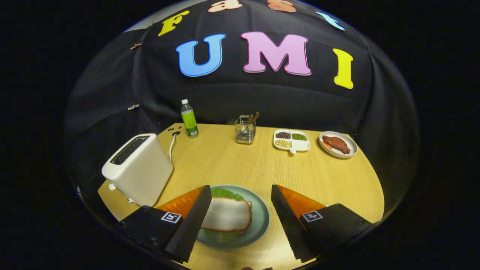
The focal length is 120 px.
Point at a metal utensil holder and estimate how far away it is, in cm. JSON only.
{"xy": [245, 130], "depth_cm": 50.7}
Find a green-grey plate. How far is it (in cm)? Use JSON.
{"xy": [260, 219], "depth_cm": 21.2}
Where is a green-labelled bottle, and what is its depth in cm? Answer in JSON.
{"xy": [189, 119], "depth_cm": 54.1}
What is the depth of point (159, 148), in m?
0.31
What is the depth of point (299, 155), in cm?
43.2
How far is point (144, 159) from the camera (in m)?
0.24
